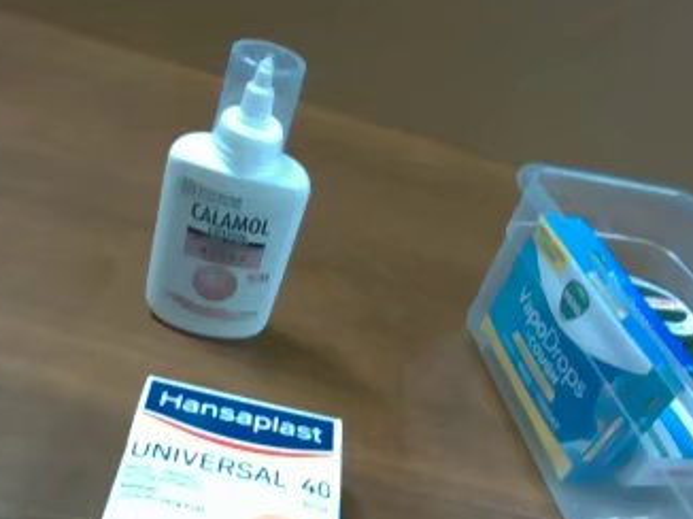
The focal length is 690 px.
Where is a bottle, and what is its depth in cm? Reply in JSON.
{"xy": [234, 186], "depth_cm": 28.7}
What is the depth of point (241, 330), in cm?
34.5
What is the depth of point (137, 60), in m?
0.56
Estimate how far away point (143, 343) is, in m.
0.33
